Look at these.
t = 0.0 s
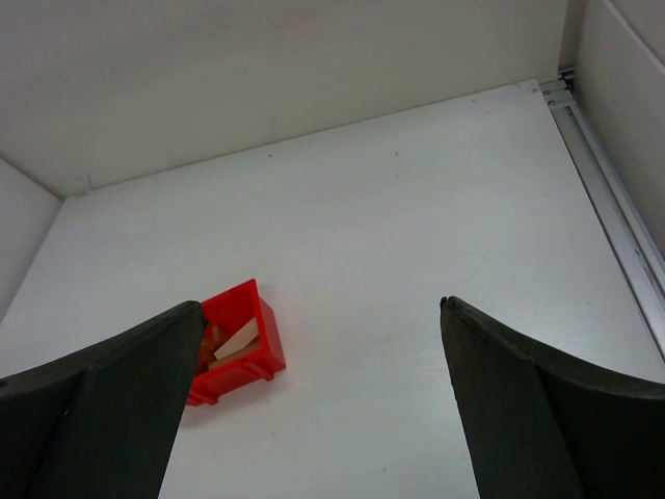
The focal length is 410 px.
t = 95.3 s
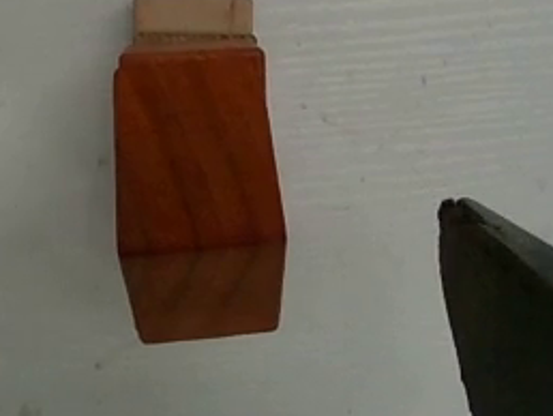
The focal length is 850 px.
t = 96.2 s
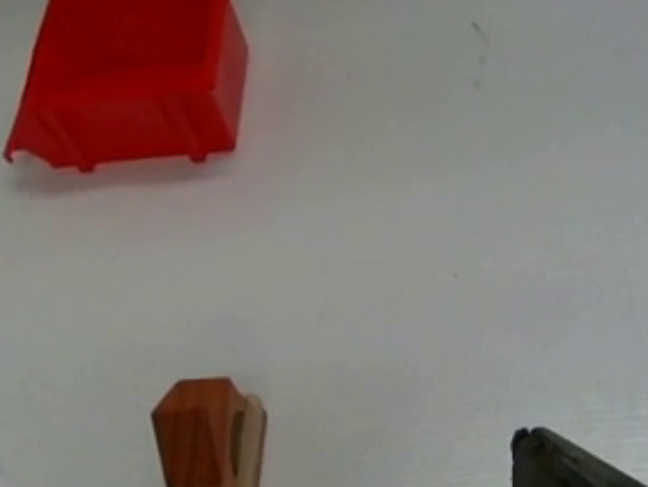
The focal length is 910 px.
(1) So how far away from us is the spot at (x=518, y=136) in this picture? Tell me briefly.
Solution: Around 613 mm.
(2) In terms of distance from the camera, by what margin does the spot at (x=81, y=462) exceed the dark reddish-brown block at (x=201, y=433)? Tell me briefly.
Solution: Just about 98 mm.
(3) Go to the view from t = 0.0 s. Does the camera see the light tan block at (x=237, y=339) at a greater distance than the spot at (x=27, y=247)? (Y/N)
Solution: N
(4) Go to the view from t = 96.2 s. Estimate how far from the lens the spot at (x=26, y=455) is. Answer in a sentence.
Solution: It's roughly 554 mm from the lens.
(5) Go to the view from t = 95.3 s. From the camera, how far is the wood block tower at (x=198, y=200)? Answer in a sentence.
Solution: The wood block tower at (x=198, y=200) sits about 167 mm away.
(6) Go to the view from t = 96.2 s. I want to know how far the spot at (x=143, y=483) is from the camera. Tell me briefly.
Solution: Roughly 529 mm from the viewpoint.
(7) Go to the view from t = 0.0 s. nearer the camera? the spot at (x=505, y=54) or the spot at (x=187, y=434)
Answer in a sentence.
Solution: The spot at (x=187, y=434) is in front.
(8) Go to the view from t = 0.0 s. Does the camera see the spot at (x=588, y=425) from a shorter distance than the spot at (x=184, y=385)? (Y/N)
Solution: Y
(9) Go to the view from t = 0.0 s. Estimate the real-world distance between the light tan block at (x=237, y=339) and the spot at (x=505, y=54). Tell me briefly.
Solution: Estimated: 648 mm.
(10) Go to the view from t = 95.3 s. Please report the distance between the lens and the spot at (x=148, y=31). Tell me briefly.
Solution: 207 mm from the camera.
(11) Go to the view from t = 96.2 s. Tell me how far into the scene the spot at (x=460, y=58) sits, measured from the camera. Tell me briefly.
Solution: Somewhere near 661 mm.
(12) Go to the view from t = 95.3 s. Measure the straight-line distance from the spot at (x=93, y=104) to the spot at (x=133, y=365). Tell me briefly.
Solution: About 81 mm.
